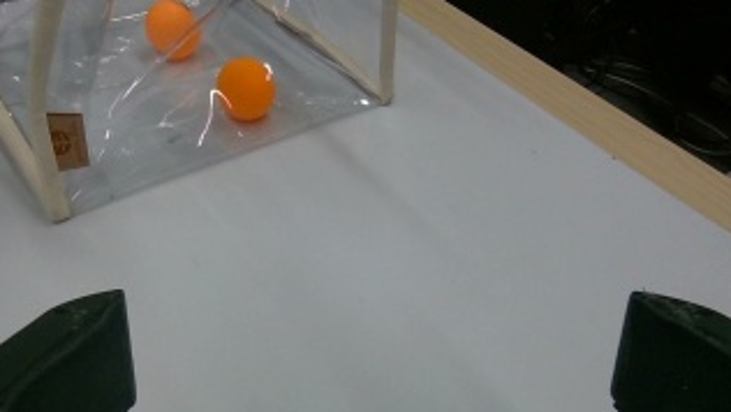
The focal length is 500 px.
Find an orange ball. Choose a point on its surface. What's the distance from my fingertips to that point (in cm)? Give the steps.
Where the fingertips would meet: pixel (369, 306), depth ≈ 11.2 cm
Orange ball: pixel (244, 84), depth ≈ 32.9 cm
Forward = object depth - fingertip depth = 32.9 - 11.2 = 21.7 cm
Right of the fingertips ≈ -6.5 cm
Down from the fingertips ≈ -13.3 cm
Straight-line distance = √(forward² + right² + down²) = √(21.7² + (-6.5)² + (-13.3)²) = 26.3 cm
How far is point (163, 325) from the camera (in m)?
0.249
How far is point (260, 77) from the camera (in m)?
0.332
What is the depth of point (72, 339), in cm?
6.9
